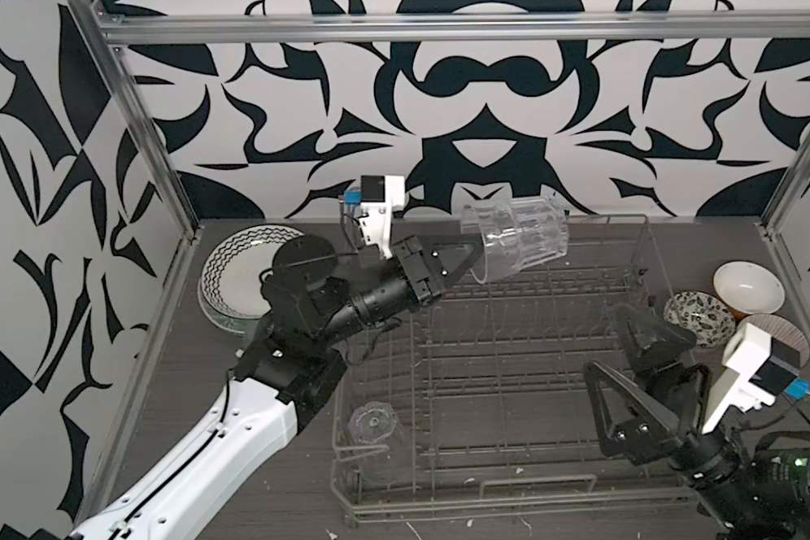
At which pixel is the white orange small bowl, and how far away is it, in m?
(740, 284), 1.090 m
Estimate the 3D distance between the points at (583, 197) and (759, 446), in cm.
78.1
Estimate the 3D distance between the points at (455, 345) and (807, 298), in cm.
69.9
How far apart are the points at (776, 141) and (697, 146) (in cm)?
14.3
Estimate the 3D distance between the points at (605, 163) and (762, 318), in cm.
39.8
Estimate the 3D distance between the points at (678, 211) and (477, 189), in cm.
42.2
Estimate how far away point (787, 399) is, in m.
0.47
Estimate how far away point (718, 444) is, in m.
0.51
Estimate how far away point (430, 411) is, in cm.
92.7
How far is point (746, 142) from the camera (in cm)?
114.7
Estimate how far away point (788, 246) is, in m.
1.26
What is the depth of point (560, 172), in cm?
119.6
